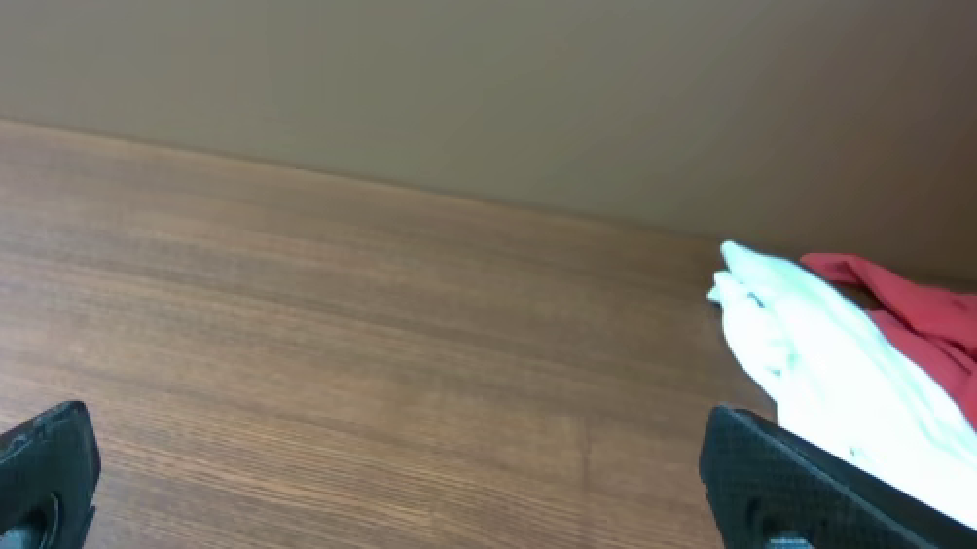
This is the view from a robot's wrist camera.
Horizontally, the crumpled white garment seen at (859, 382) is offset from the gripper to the right.
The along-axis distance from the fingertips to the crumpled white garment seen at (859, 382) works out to 9.3 inches.
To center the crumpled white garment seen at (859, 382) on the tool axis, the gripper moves 10.7 inches to the right and 7.4 inches down.
